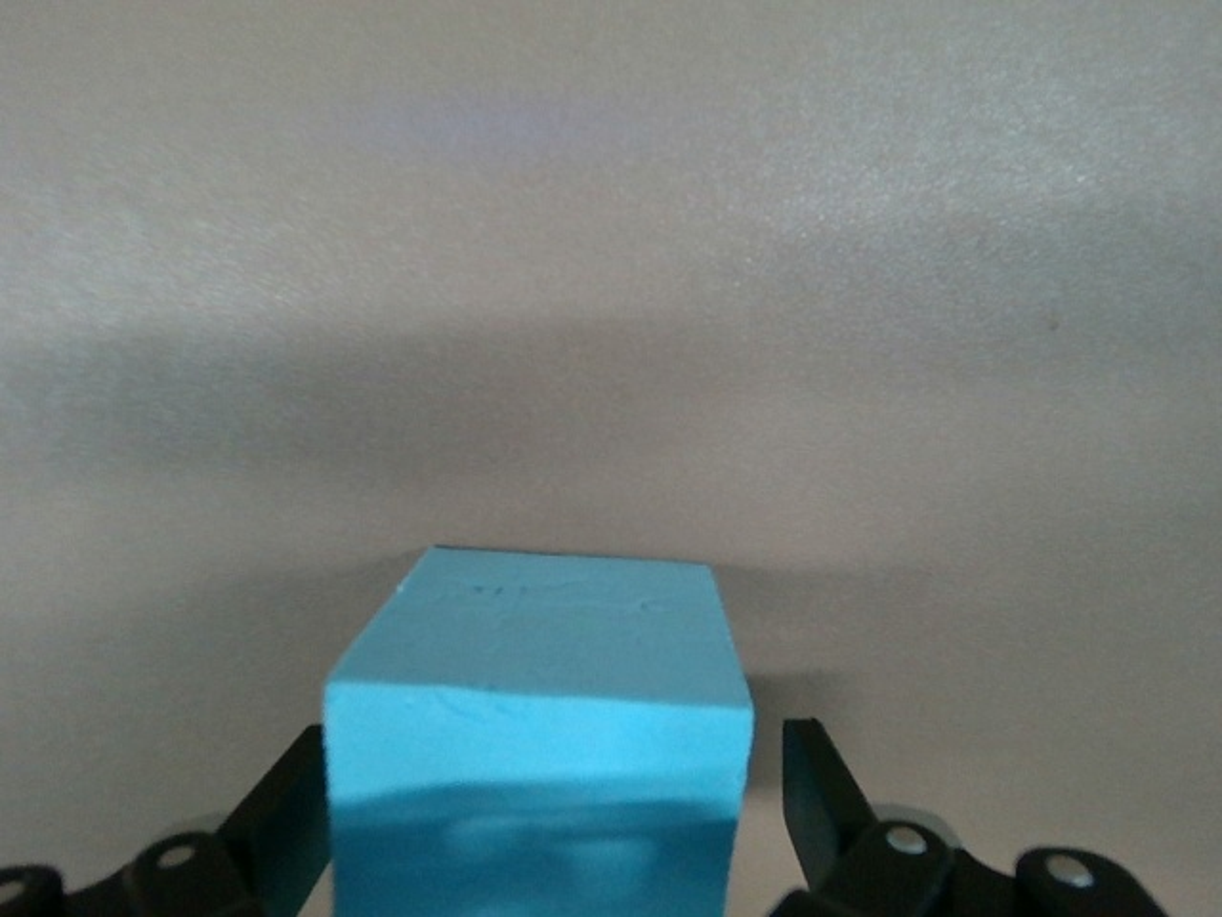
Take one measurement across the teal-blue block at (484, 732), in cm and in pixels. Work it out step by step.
Actual span ≈ 6.0 cm
Edges: (325, 732), (751, 732)
Apparent span = 751 − 325 = 426 px
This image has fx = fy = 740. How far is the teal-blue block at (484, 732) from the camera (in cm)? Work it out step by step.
Distance from the camera = focal length × actual span ÷ apparent span = 740 × 6.0 ÷ 426 = 10.4 cm
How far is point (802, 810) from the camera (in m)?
0.133
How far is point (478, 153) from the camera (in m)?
0.140
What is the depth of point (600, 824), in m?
0.108
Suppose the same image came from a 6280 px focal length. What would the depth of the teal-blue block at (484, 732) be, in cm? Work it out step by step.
Distance from the camera = focal length × actual span ÷ apparent span = 6280 × 6.0 ÷ 426 = 88.5 cm
